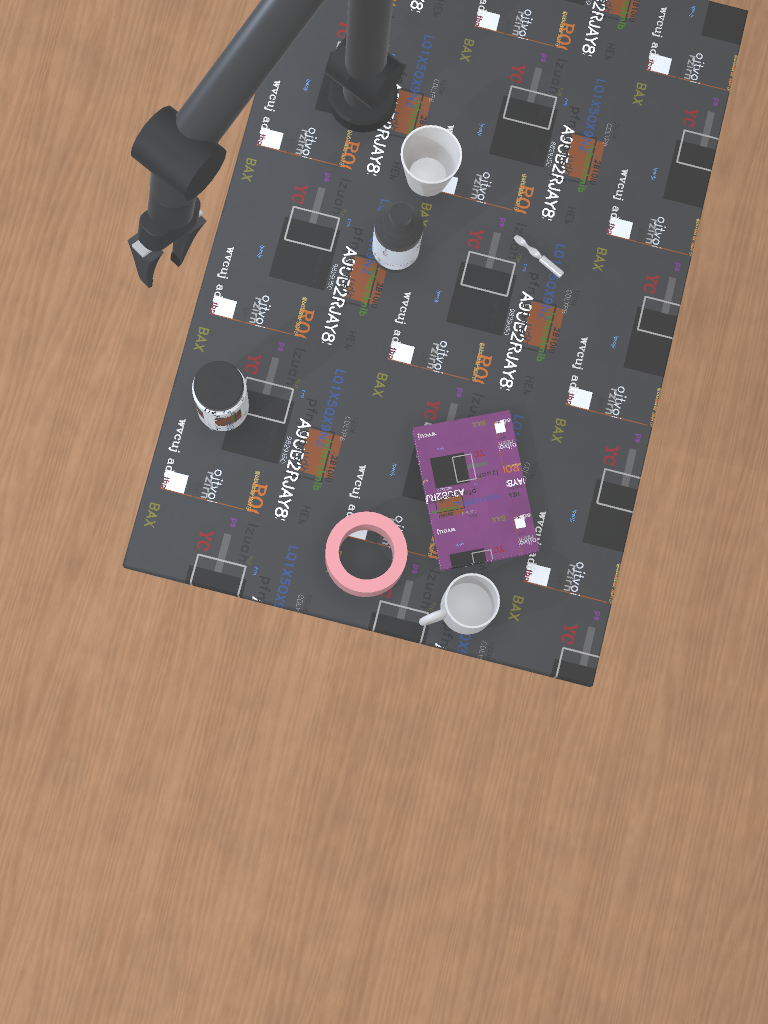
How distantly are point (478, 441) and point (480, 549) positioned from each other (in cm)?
15.2

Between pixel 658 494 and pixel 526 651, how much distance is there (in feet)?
3.160

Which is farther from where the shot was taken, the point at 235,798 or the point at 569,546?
the point at 235,798

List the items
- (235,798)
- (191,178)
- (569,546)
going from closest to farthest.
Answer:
1. (191,178)
2. (569,546)
3. (235,798)

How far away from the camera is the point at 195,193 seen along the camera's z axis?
6.875 feet

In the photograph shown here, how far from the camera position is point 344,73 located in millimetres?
2461

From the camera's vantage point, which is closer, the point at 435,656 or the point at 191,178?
the point at 191,178

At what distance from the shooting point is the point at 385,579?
7.965 feet

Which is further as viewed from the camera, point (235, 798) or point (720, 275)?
point (720, 275)

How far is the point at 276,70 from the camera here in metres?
2.598

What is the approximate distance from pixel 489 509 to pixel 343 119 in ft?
1.967

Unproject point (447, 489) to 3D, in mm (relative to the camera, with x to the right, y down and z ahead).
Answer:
(88, -31, 2482)

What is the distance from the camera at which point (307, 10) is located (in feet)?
6.619

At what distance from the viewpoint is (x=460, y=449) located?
2493 mm

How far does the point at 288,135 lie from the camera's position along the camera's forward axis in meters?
2.581

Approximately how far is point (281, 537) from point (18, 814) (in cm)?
101.7

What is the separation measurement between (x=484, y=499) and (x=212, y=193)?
119.7cm

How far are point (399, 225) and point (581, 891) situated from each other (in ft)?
4.536

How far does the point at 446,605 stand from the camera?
2394 mm

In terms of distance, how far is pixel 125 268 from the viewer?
3.380 m

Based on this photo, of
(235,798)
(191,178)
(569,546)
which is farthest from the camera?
(235,798)

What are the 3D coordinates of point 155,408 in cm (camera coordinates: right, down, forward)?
(-42.6, -19.3, 333.6)

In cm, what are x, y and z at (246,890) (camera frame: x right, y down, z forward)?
(-24.6, 67.6, 319.3)
